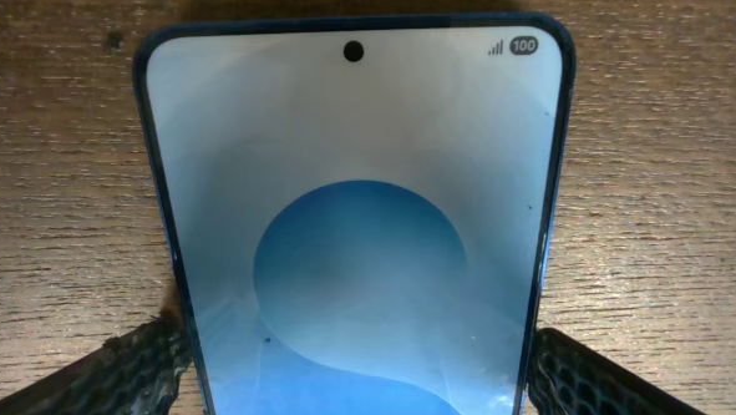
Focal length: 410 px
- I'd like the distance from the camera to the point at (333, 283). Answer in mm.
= 83
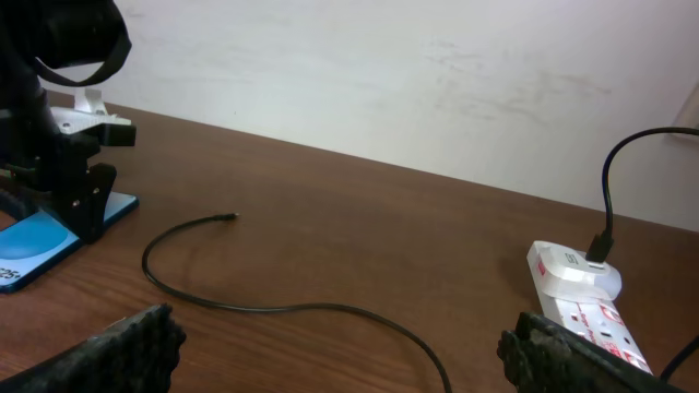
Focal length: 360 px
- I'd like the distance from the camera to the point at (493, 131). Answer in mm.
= 567
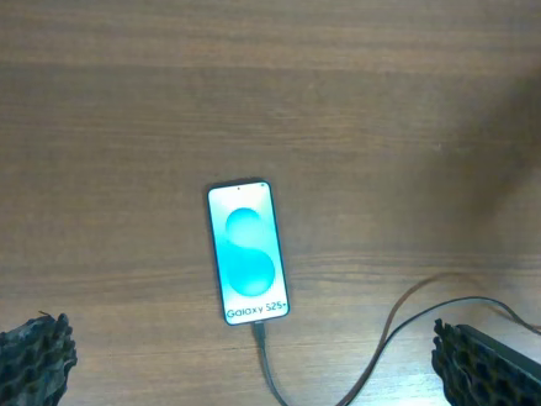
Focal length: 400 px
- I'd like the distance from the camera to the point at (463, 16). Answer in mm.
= 555
